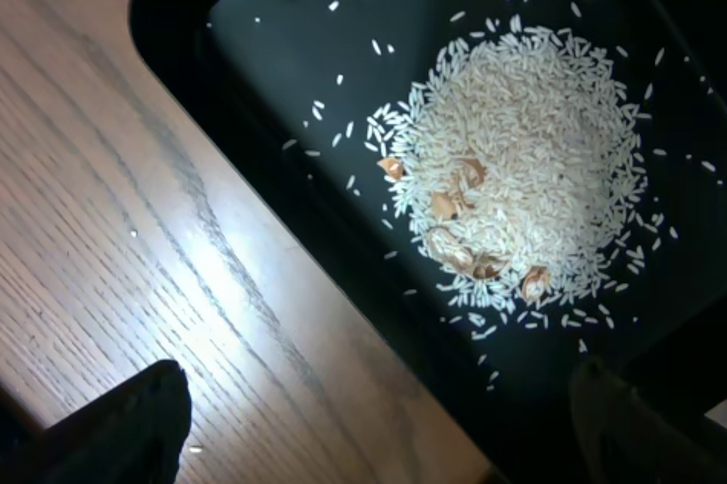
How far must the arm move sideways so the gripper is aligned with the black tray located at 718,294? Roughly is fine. right by 16 centimetres
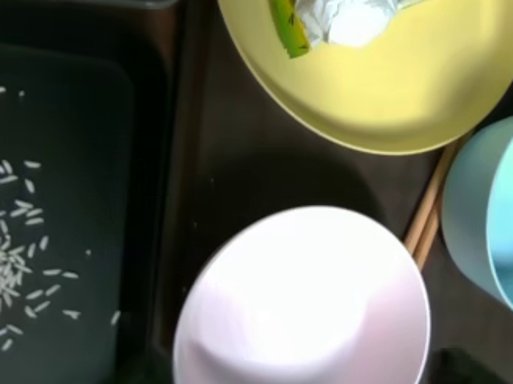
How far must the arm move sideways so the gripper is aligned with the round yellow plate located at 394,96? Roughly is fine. right by 5 centimetres
